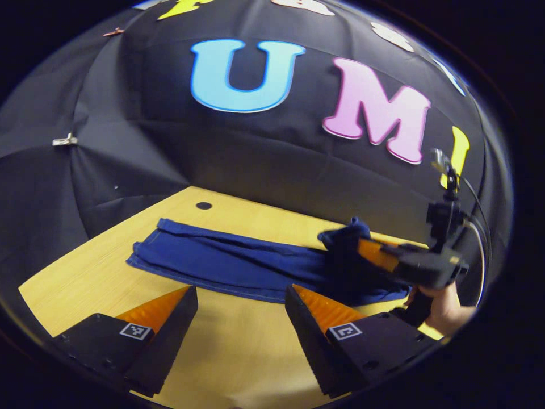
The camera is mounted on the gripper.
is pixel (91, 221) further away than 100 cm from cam no
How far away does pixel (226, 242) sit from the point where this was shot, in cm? about 40.7 cm
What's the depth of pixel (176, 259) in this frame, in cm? about 31.5 cm
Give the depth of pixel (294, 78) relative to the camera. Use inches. about 15.0 in
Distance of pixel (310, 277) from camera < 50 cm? yes
